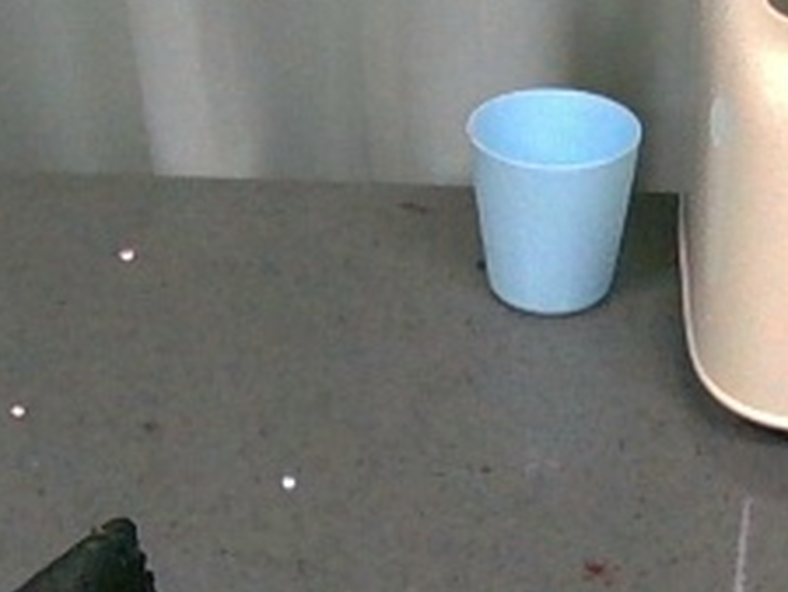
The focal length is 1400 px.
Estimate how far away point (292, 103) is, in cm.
74.8
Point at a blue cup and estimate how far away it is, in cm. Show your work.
Location: (555, 152)
Edges: (553, 89), (553, 313)
Size in pixels = 313 - 89 = 224 px
Actual size ~ 10.4 cm
Depth = focal length * actual size / size in pixels = 1400 * 10.4 / 224 = 65.0 cm
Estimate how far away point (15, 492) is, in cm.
52.7
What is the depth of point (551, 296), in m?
0.632
